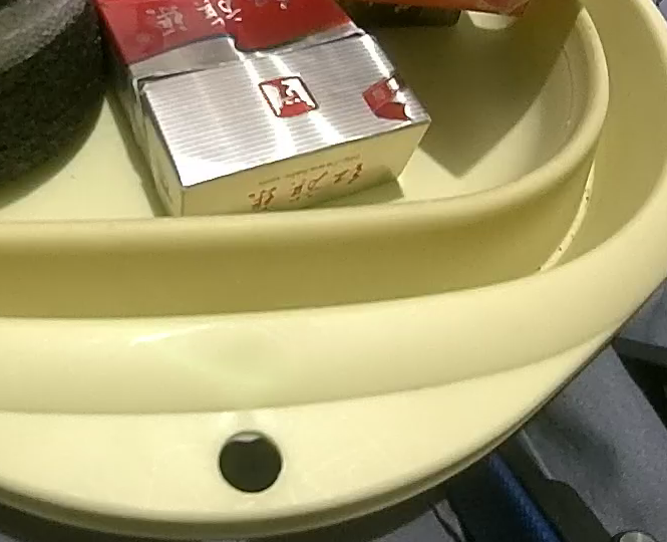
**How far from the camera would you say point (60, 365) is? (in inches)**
2.7 inches from the camera.

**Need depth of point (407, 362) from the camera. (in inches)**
Roughly 3.1 inches from the viewpoint.

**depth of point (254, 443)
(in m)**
It's about 0.072 metres away.

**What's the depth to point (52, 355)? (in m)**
It's about 0.069 metres away.

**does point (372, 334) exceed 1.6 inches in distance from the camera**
Yes.

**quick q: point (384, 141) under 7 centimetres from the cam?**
No.

